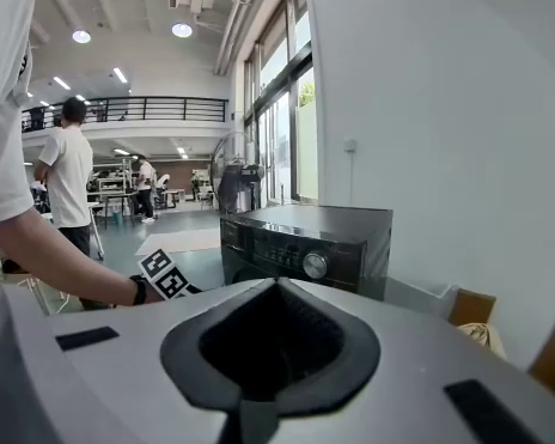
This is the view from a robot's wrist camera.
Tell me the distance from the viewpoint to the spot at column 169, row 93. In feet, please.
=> 13.2 feet.
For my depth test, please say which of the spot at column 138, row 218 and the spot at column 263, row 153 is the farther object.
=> The spot at column 138, row 218.
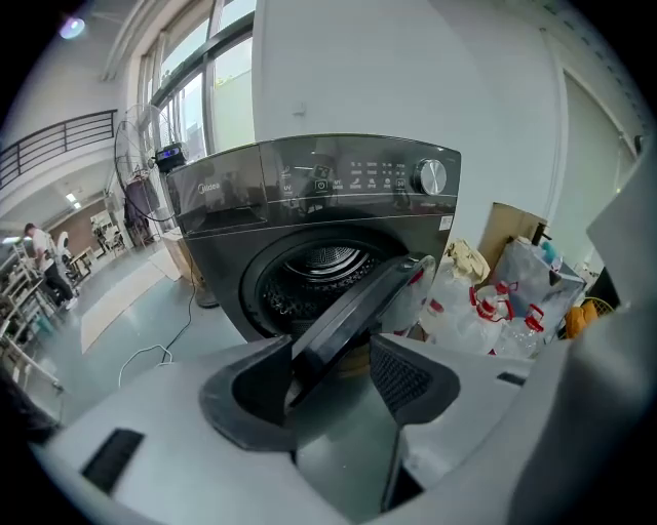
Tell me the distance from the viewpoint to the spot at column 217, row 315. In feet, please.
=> 3.0 feet.
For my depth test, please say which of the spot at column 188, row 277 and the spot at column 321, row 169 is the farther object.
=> The spot at column 188, row 277.
